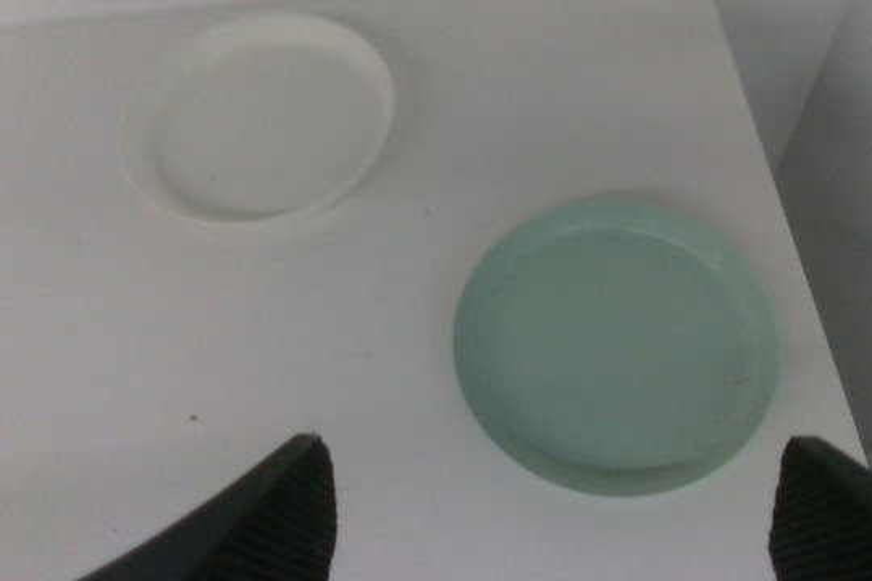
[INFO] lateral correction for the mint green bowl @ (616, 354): right
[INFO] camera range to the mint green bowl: 42.5 cm
